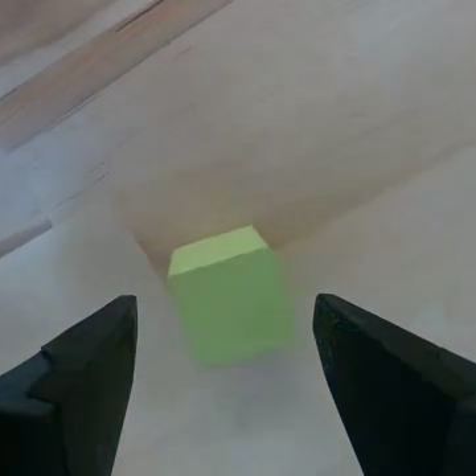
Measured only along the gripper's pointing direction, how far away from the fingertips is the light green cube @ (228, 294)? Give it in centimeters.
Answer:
Roughly 0.9 cm ahead of the tips.
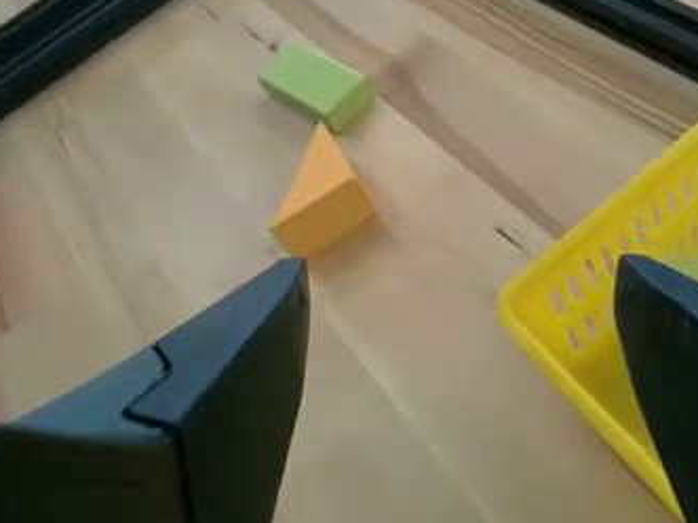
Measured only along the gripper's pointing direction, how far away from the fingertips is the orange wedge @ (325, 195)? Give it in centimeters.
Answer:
Roughly 17.1 cm ahead of the tips.
